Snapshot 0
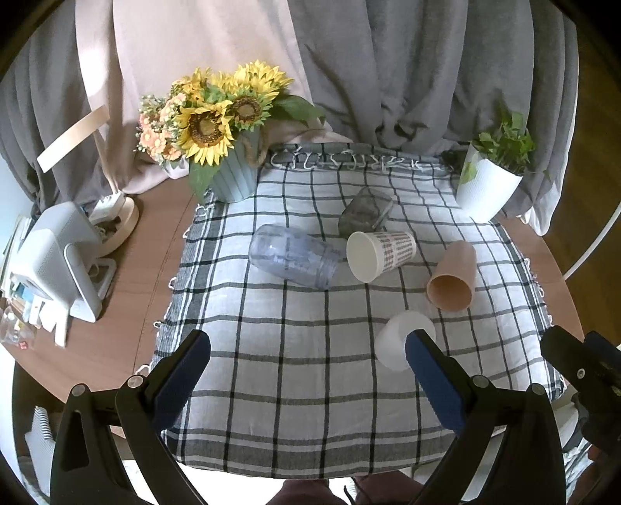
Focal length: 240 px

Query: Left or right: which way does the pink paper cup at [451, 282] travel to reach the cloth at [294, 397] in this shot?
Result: left
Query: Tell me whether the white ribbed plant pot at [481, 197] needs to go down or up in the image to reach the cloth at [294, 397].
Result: down
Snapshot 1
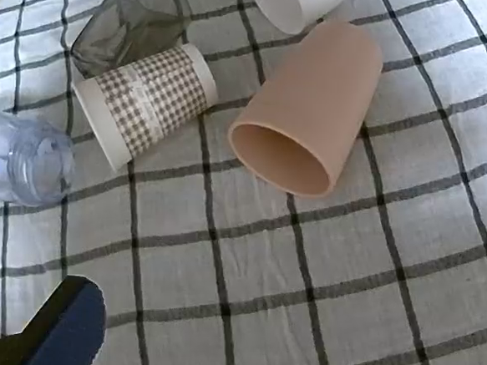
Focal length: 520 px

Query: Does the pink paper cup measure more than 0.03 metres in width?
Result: Yes.
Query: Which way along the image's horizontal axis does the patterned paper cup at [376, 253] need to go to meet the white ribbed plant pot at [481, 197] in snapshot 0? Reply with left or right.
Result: right
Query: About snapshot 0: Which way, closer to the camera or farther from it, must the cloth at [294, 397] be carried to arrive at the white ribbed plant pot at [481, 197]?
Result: farther
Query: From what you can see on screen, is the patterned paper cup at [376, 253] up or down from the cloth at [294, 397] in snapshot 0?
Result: up
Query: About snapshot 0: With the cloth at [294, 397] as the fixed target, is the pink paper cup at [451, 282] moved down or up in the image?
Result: down
